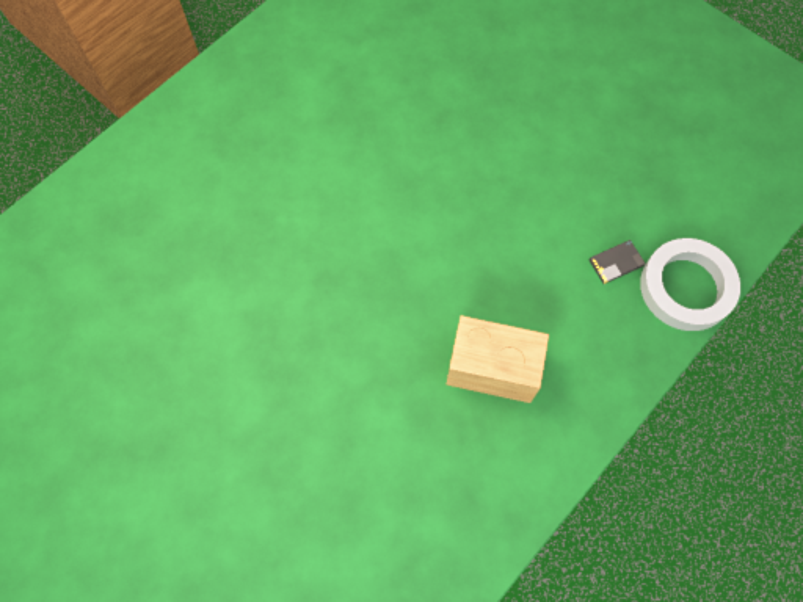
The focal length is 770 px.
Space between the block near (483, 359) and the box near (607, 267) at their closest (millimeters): 123 millimeters
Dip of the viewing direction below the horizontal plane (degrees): 69°
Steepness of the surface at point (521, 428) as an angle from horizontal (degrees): 0°
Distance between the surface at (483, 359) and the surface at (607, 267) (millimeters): 222 millimeters
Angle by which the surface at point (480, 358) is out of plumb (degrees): 88°
